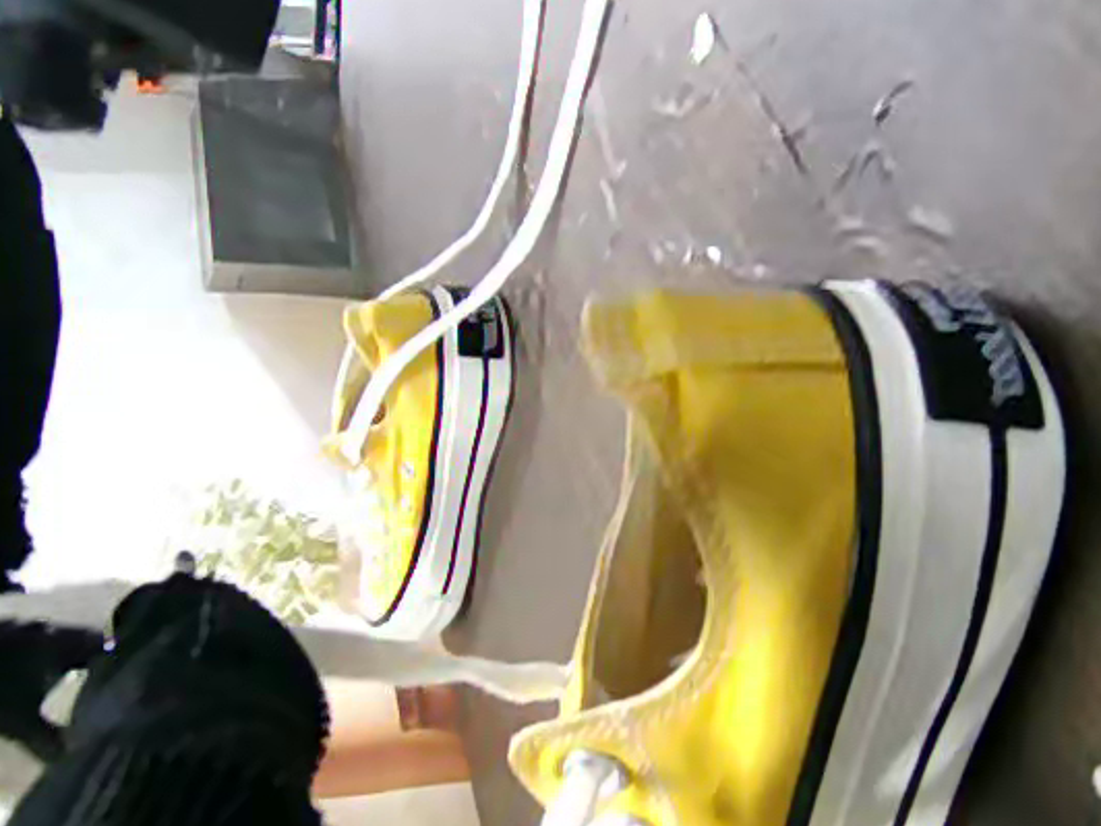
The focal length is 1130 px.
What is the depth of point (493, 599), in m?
0.508
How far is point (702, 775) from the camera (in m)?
0.167
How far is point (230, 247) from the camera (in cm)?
74.8
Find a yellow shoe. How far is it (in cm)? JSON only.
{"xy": [828, 543], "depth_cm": 14.7}
